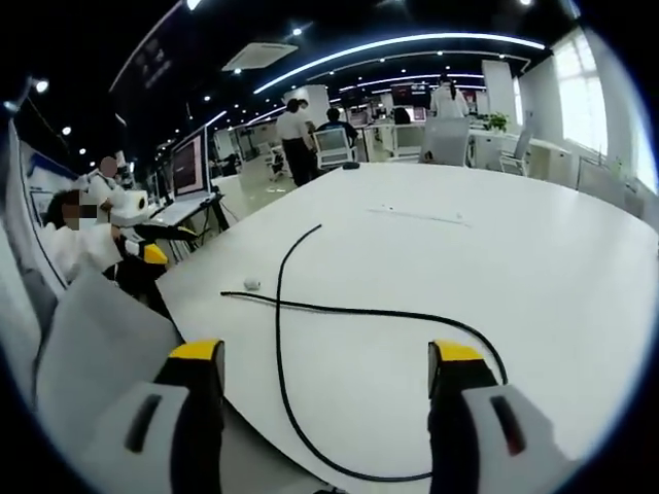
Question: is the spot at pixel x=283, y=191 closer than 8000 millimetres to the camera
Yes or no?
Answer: Yes.

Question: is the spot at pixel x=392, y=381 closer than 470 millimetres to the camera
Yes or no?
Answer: Yes.

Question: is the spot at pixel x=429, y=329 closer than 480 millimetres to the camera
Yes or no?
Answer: Yes.

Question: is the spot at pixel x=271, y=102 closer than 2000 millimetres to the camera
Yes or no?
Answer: No.

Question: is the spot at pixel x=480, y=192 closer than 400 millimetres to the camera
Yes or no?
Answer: No.

